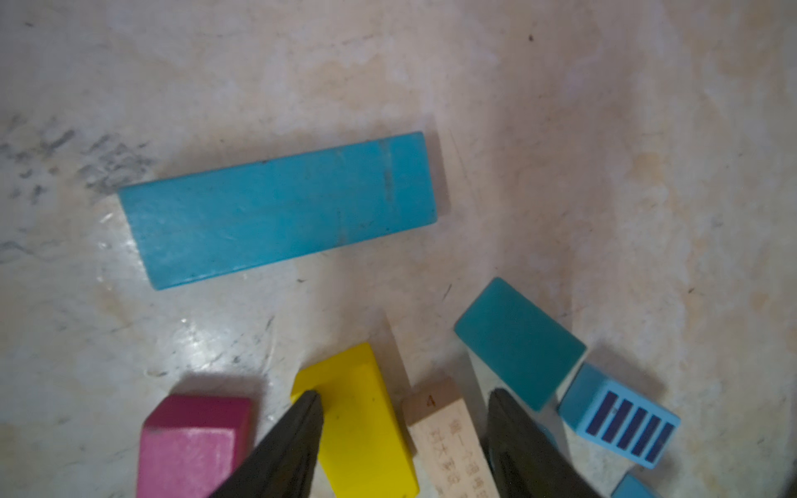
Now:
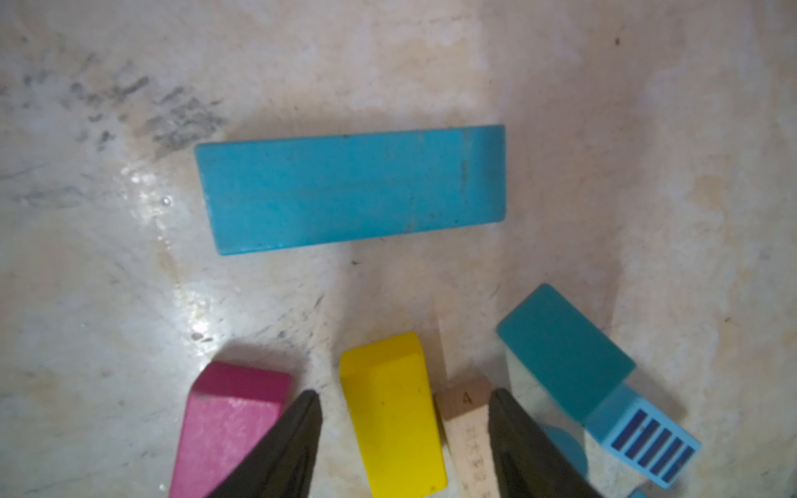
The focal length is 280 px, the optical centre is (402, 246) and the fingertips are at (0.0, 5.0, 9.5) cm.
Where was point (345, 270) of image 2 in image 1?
[292, 289]
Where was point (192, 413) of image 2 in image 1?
[147, 449]
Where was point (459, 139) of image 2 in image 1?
[377, 151]
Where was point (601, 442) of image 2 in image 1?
[576, 429]
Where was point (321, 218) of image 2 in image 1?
[251, 242]
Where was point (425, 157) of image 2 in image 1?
[347, 171]
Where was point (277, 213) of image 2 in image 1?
[207, 243]
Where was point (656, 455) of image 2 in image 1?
[635, 436]
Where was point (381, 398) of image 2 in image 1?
[335, 412]
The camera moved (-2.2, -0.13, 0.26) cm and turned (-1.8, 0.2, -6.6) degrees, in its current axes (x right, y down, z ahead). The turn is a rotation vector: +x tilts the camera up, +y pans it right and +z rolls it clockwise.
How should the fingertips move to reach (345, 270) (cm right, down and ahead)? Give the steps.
In image 1: (292, 289)
Lens distortion: small
With the camera's turn undone = (292, 289) rotated by (1.8, -0.2, 6.6) degrees = (288, 267)
Shift in x = 288 - 345 = -57 px
Pixels from centre = 288 - 402 = -114 px
Depth = (focal length * move right - pixels from centre * move ahead) / shift = (280 * (-2.2) - (-114) * 0.26) / (-57) = (-616 - (-29.64)) / (-57) = -586.36 / (-57) = 10.3 cm
Right of the camera = (x - centre x) * depth / focal length = (345 - 402) * 10.3 / 280 = -2.1 cm
Down from the camera = (y - centre y) * depth / focal length = (270 - 246) * 10.3 / 280 = 0.9 cm
From the fingertips = (right, down, depth) - fingertips = (-2.1, 0.9, 10.3) - (0.0, 5.0, 9.5) = (-2.1, -4.1, 0.8) cm
If I closed now, would that point be between the fingertips? no
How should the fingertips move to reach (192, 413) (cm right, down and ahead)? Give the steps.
In image 1: (147, 449)
Lens distortion: small
With the camera's turn undone = (147, 449) rotated by (1.8, -0.2, 6.6) degrees = (130, 407)
Shift in x = 130 - 192 = -62 px
Pixels from centre = 130 - 402 = -272 px
Depth = (focal length * move right - pixels from centre * move ahead) / shift = (280 * (-2.2) - (-272) * 0.26) / (-62) = (-616 - (-70.72)) / (-62) = -545.28 / (-62) = 8.8 cm
Right of the camera: about -6.6 cm
Down from the camera: about 4.9 cm
From the fingertips = (right, down, depth) - fingertips = (-6.6, 4.9, 8.8) - (0.0, 5.0, 9.5) = (-6.6, -0.1, -0.7) cm
If I closed now, would that point be between the fingertips? no
